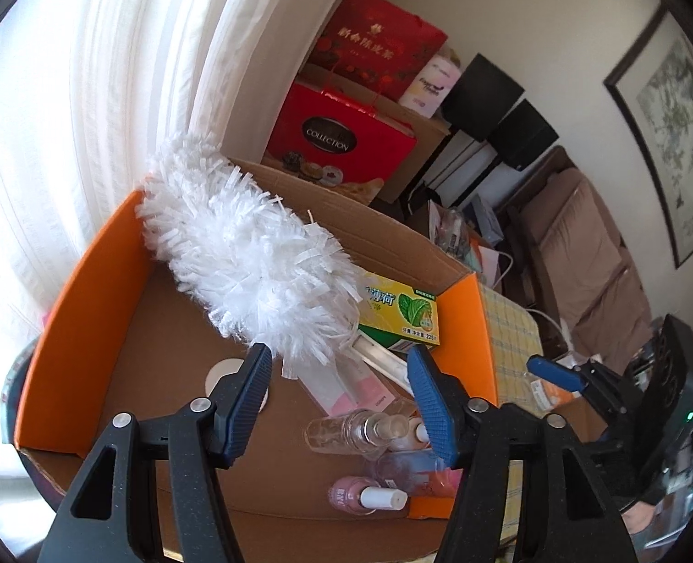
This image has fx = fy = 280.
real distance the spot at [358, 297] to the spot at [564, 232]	104.5cm
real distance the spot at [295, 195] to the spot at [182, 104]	14.6cm
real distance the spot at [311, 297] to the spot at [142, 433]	9.3cm
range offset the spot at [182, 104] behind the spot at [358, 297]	4.8cm
